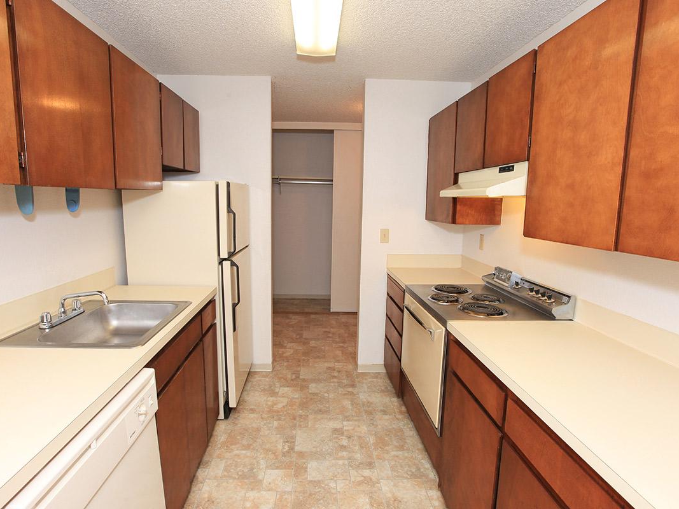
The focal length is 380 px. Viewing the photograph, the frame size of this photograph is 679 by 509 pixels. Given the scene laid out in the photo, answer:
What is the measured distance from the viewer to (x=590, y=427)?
38.6 inches

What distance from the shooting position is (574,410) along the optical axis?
3.47ft

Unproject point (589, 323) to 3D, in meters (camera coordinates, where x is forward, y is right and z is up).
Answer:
(1.75, 1.13, -0.31)

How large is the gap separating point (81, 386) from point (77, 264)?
3.73 ft

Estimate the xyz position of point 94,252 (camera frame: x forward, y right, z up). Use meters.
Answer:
(2.12, -1.41, 0.01)

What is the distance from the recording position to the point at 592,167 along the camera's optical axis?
4.30ft

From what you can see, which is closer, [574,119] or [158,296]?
[574,119]

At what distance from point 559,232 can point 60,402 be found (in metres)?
1.76

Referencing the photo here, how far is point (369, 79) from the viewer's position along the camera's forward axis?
2965 mm

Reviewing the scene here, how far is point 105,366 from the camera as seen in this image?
1222 millimetres

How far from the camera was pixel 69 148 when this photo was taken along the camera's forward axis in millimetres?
1353

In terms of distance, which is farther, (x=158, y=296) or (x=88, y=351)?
(x=158, y=296)

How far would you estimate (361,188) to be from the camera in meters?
3.15

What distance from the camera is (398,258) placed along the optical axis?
3163mm

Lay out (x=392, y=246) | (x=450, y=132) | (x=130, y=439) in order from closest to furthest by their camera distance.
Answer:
(x=130, y=439), (x=450, y=132), (x=392, y=246)

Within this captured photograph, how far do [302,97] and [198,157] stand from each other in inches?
46.2

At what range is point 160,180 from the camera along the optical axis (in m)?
2.20

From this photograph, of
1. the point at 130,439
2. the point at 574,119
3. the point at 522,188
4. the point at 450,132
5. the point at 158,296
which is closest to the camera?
the point at 130,439

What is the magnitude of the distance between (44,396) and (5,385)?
6.5 inches

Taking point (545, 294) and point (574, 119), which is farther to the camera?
point (545, 294)

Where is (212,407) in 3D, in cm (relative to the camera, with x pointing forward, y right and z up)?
(227, -78, -93)

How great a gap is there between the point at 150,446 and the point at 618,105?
191 centimetres

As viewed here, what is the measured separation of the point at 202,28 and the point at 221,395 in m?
2.22
